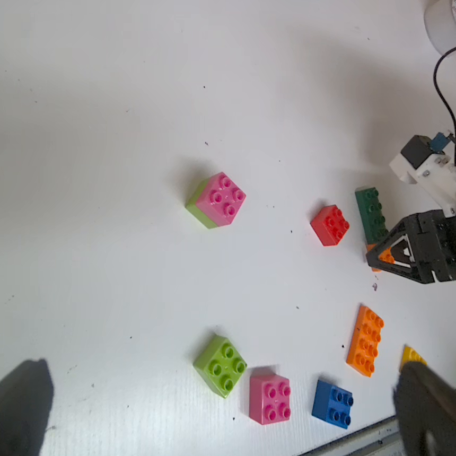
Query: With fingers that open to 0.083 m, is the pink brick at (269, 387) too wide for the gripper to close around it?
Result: Nope
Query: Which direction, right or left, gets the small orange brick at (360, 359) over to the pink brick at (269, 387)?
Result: Left
